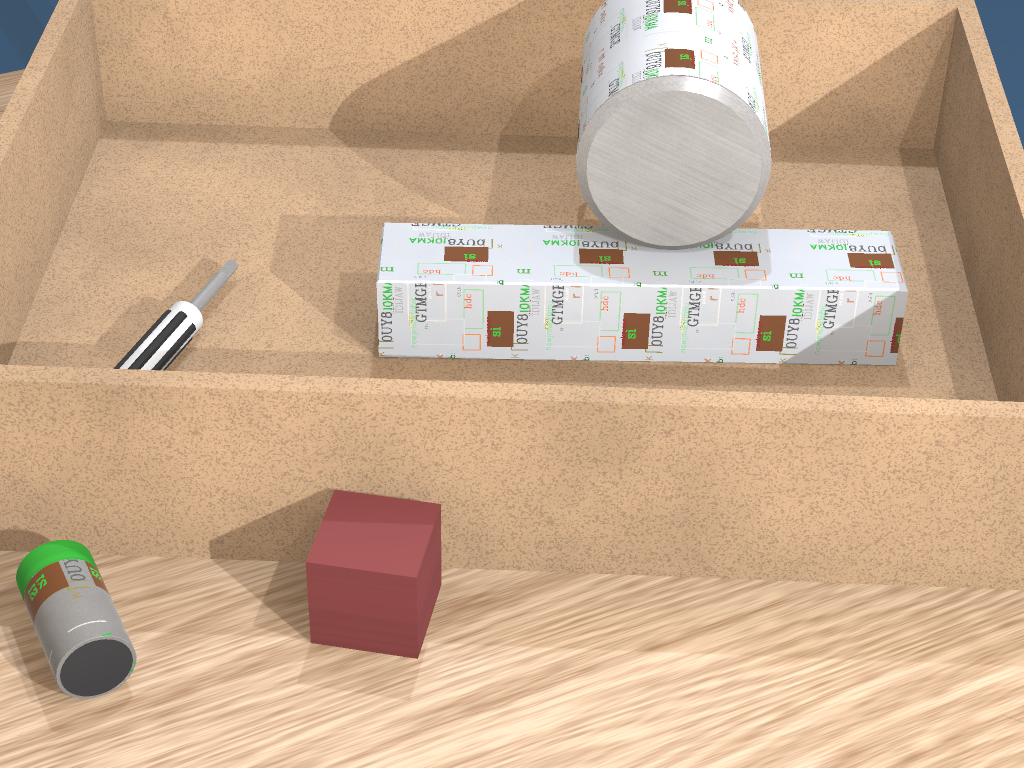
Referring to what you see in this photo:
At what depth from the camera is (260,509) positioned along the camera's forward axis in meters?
0.66

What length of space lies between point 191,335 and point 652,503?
21.4 cm

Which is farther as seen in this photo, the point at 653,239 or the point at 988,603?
the point at 653,239

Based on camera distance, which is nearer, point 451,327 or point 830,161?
point 451,327

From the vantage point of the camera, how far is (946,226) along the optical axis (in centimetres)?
85.1

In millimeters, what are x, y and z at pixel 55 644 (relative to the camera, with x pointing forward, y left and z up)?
(616, 144, -82)

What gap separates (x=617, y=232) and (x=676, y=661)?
0.19 meters

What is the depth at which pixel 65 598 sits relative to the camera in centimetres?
62.5

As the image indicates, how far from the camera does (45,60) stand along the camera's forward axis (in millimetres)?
806

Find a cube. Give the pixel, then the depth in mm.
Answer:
(374, 573), 623 mm

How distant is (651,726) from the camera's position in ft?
2.04

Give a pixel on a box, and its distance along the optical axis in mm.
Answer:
(638,296), 749 mm

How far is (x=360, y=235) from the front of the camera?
837 millimetres

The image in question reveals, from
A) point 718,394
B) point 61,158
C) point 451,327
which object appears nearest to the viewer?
point 718,394

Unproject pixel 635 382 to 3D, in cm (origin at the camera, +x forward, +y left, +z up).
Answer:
(75.8, -4.8, 0.1)

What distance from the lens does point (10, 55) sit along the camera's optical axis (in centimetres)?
272.1

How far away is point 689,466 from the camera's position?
2.118 ft

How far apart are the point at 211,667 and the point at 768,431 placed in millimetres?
197

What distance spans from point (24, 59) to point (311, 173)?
1.96 metres
